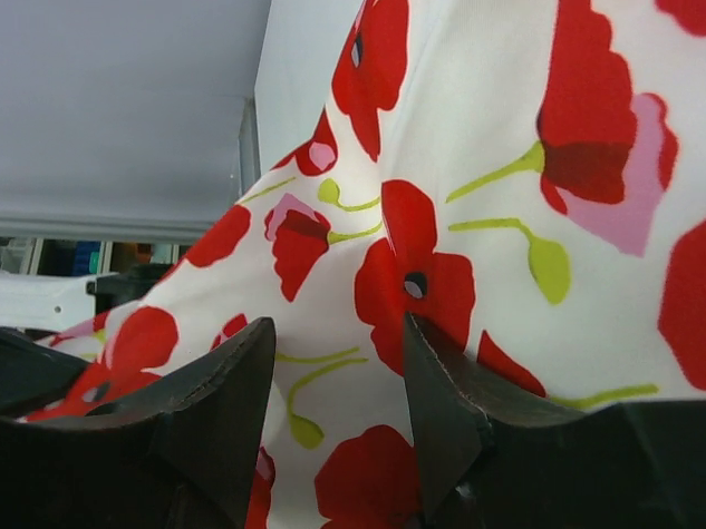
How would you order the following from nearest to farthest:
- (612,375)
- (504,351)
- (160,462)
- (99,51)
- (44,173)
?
(160,462), (612,375), (504,351), (99,51), (44,173)

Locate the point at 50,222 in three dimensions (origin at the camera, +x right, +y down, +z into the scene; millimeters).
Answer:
(-487, -68, 704)

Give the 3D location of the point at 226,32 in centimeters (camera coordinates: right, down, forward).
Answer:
(-15.4, -28.4, 53.8)

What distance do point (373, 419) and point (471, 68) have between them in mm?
113

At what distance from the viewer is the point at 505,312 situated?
10.8 centimetres

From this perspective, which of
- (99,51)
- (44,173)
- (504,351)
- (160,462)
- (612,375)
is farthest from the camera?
(44,173)

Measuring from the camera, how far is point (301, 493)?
0.469 feet

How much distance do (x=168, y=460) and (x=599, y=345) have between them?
8.0cm

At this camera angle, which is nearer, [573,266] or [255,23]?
[573,266]

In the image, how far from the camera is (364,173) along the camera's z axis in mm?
175

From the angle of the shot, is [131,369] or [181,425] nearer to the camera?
[181,425]

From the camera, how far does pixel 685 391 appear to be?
72 mm

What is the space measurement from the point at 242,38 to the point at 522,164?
1.777ft

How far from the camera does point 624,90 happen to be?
0.084 metres

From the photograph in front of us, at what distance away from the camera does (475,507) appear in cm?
6.6

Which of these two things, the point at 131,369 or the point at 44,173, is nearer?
the point at 131,369

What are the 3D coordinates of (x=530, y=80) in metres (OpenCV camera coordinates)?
(0.041, -0.043, 0.102)

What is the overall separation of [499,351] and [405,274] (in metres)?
0.050

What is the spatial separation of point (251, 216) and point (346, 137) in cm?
5.0

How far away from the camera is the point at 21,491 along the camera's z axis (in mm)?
40

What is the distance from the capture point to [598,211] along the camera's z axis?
0.088 metres

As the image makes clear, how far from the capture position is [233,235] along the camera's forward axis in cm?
17.0
